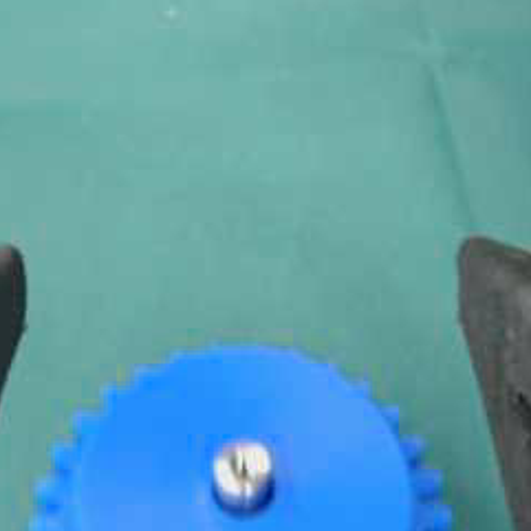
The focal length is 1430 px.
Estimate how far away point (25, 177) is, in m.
0.399
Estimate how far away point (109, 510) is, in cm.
29.1
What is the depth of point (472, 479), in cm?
34.5
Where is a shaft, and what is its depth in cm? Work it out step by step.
Pixel: (241, 477)
Opposite edges: (243, 441), (243, 512)
Apparent size = 512 - 441 = 71 px
Physical size ~ 1.4 cm
Distance from the camera = focal length * physical size / apparent size = 1430 * 1.4 / 71 = 28.2 cm
